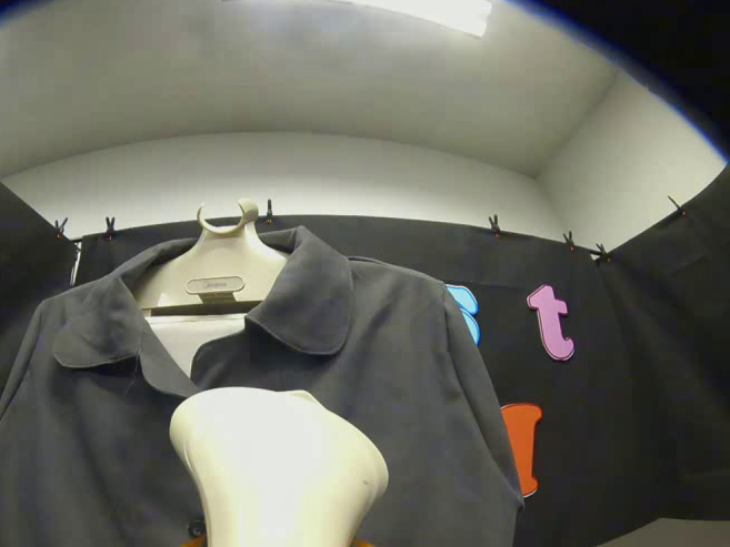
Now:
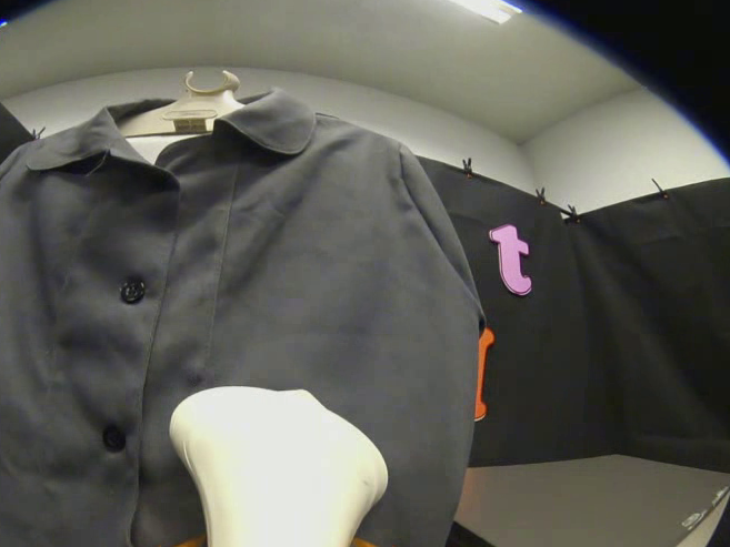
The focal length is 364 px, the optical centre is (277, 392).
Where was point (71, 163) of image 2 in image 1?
[102, 365]
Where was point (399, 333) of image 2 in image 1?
[442, 545]
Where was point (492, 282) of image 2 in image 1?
[535, 353]
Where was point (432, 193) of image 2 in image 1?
[477, 361]
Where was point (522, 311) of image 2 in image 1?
[566, 376]
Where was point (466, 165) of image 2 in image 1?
[493, 224]
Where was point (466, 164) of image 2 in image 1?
[492, 222]
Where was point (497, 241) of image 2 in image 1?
[535, 307]
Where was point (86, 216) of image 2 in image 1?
[135, 443]
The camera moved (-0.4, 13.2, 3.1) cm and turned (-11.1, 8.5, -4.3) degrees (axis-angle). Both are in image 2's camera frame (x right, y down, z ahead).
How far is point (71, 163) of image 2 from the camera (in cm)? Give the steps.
Match in image 1: (102, 365)
Lens distortion: too large to triangulate
Depth ≈ 20.7 cm
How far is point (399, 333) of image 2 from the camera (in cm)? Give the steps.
Match in image 1: (442, 545)
Lens distortion: too large to triangulate
Depth ≈ 22.7 cm
